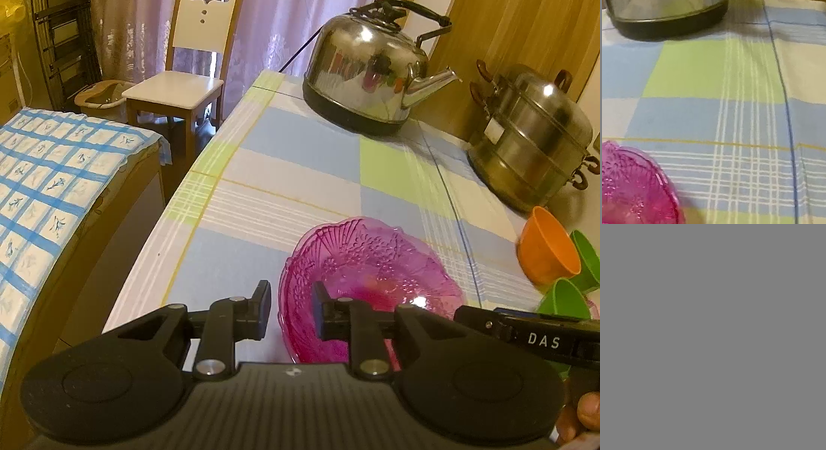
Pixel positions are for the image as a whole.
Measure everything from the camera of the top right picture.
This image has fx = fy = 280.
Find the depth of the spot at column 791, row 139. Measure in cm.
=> approx. 28.6 centimetres
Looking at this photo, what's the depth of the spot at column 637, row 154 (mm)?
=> approx. 218 millimetres
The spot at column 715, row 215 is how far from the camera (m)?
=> approx. 0.226 metres
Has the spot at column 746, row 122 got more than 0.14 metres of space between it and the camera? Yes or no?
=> yes
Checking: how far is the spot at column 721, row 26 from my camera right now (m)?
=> approx. 0.484 metres
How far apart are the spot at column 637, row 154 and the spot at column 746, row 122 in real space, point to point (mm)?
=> approx. 132 millimetres
